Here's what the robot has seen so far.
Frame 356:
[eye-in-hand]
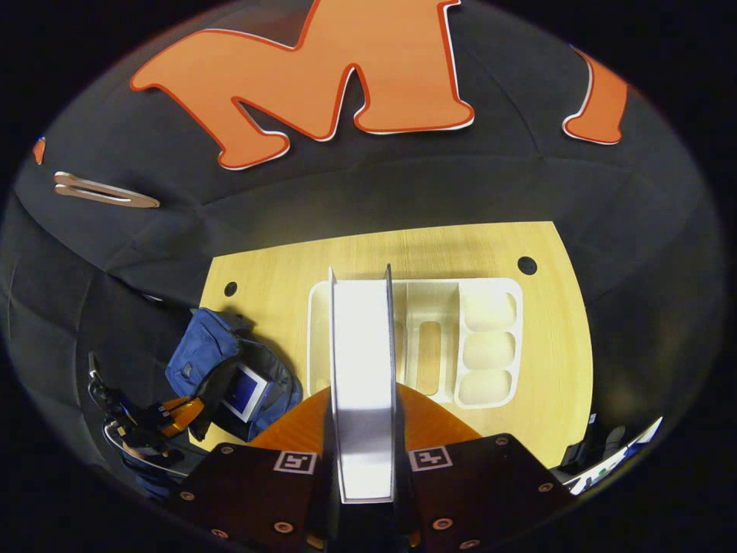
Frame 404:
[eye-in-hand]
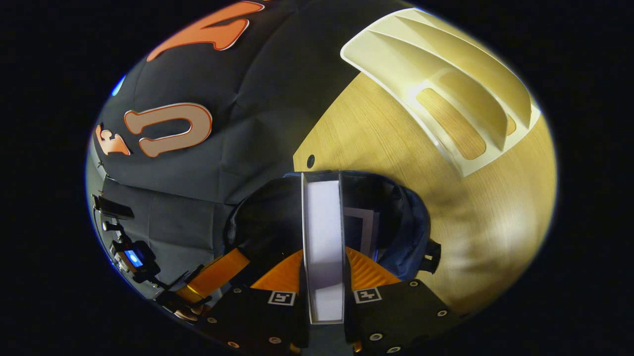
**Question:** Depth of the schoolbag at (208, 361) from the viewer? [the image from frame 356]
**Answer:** Depth: 48.5 centimeters.

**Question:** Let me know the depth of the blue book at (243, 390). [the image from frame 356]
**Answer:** 49.6 centimeters.

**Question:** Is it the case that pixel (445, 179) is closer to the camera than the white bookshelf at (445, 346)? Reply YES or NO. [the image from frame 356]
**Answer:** YES.

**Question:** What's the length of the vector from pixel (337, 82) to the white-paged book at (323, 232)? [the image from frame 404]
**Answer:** Just about 51.4 centimeters.

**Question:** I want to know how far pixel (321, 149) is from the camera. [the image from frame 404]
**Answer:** Estimated at 54.0 centimeters.

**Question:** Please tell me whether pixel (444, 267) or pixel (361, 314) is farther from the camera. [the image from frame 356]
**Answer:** Pixel (444, 267) is the farther one.

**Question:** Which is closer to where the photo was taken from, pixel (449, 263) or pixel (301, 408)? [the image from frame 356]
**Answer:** Pixel (301, 408) is the nearer one.

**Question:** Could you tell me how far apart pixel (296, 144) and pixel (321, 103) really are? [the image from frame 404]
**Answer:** Best guess: 25.7 centimeters.

